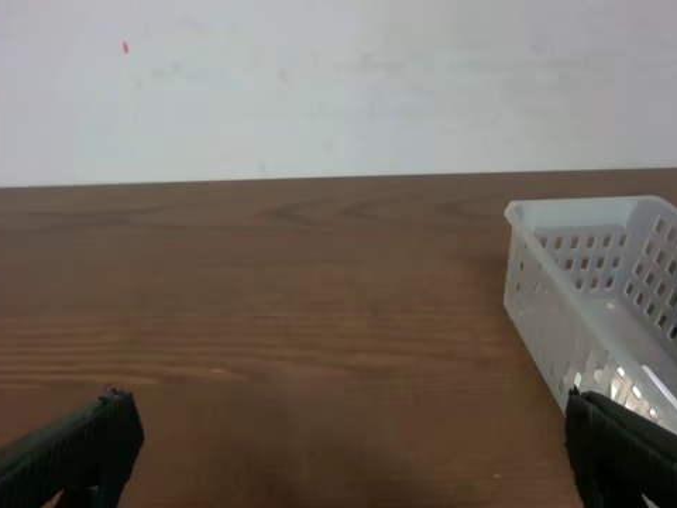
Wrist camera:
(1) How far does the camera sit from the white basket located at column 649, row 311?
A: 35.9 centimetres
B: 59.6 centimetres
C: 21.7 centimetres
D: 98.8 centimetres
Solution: A
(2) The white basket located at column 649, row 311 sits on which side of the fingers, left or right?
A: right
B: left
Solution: A
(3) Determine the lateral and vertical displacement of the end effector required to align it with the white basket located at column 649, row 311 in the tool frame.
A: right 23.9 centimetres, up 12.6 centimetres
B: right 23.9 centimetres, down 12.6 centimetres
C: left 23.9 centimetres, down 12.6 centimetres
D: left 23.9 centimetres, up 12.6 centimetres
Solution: B
